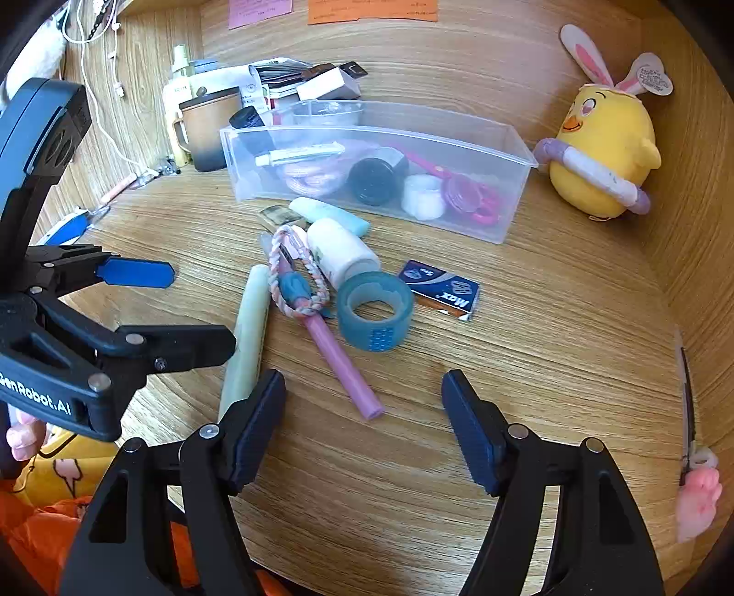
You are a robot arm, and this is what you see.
Q1. Camera-to-brown mug seen at x=209, y=126 range?
A) 19 inches
B) 61 inches
C) 11 inches
D) 34 inches
A1. C

Q2. Camera-to-teal tape roll seen at x=374, y=310 range?
A) 6 inches
B) 2 inches
C) 3 inches
D) 1 inch
A2. A

Q3. Camera-to-pale green tube seen at x=246, y=344 range?
A) 5 inches
B) 3 inches
A3. A

Q4. Camera-to-white pill bottle seen at x=342, y=252 range?
A) 6 inches
B) 3 inches
A4. A

Q5. Camera-to-pink pen seen at x=342, y=362 range?
A) 5 inches
B) 3 inches
A5. A

Q6. Camera-to-pixel x=359, y=267 range?
A) 2 inches
B) 3 inches
C) 6 inches
A6. C

Q7. how far away is pixel x=457, y=197 from the camera in this shot
A) 13 inches
B) 7 inches
A7. B

